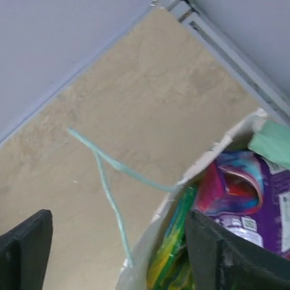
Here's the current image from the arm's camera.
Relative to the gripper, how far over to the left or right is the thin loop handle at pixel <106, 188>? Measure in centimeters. left: 2.1 centimeters
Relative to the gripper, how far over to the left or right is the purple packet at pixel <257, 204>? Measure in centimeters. right: 11.1 centimeters
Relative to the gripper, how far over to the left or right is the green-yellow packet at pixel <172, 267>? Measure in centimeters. right: 5.1 centimeters
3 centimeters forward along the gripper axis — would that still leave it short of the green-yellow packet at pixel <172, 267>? yes
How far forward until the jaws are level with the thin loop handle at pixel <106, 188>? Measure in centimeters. 21.2 centimeters
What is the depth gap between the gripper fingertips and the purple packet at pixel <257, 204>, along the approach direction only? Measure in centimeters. 6.0 centimeters
